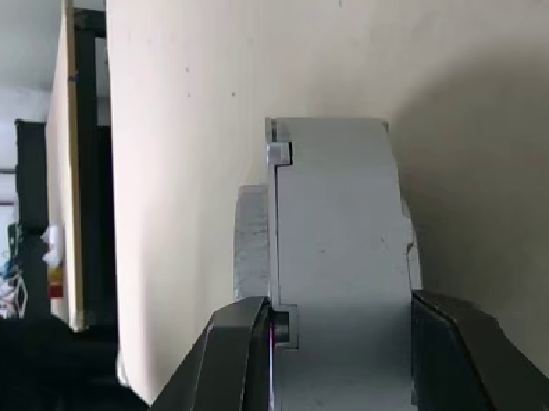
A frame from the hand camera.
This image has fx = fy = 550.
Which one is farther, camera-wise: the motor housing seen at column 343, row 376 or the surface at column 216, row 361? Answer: The motor housing seen at column 343, row 376.
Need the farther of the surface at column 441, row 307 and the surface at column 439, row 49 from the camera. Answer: The surface at column 439, row 49.
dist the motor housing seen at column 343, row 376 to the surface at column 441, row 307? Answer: 21 mm.
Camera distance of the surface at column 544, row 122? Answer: 113 mm.
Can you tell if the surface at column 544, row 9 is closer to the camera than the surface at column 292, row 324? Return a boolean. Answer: False
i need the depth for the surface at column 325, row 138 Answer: 110 mm.
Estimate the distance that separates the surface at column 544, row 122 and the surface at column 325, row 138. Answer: 45 mm.
